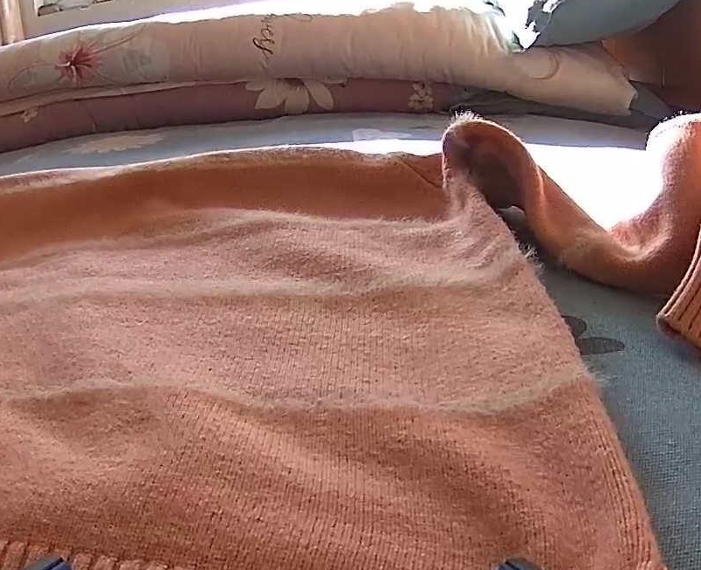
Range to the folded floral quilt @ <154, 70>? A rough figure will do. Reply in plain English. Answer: I'd say 40 in.
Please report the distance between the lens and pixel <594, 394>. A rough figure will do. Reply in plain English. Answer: 8 in from the camera.
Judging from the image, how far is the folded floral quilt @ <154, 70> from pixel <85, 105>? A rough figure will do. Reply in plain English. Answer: It's about 6 in.
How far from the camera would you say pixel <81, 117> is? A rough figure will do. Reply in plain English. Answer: About 42 in.
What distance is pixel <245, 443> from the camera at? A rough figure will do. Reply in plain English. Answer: 8 in.
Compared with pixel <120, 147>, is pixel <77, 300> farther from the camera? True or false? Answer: false
